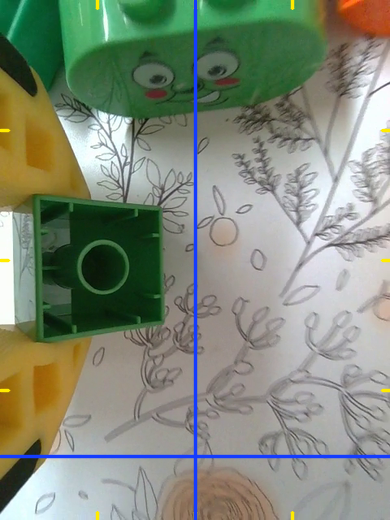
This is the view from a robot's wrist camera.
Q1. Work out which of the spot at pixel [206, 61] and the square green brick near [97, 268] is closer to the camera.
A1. the spot at pixel [206, 61]

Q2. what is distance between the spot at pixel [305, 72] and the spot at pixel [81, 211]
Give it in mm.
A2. 68 millimeters

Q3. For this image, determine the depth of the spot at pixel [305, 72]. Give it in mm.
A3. 81 millimeters

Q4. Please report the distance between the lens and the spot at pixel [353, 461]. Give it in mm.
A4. 99 millimeters

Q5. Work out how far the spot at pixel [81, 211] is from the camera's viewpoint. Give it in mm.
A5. 80 millimeters

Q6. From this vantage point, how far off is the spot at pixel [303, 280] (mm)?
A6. 98 millimeters

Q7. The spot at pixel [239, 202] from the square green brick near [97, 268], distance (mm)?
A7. 48 millimeters

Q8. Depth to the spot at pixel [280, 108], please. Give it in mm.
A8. 96 millimeters

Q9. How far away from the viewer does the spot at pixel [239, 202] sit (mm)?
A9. 99 millimeters

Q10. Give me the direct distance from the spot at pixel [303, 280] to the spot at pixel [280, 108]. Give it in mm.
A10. 53 millimeters

